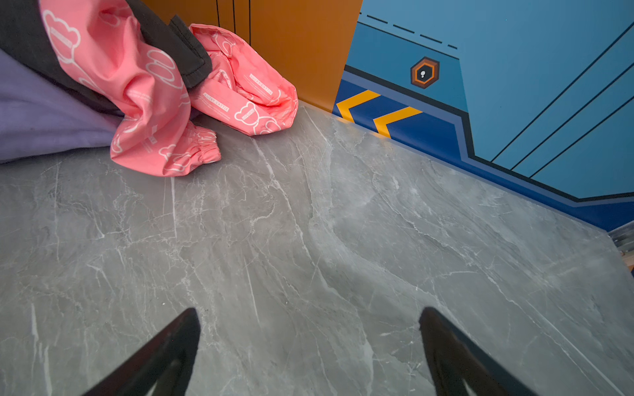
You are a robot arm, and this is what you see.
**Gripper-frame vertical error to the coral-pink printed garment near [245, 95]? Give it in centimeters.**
Up by 5.6 centimeters.

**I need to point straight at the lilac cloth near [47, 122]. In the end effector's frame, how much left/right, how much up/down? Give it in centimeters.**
Left by 28.6 centimeters, up by 4.1 centimeters.

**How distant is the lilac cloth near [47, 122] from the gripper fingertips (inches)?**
13.6 inches.

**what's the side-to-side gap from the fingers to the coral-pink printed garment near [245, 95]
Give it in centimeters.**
Left by 9.6 centimeters.

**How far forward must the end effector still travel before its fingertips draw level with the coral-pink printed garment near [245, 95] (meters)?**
0.312 meters.

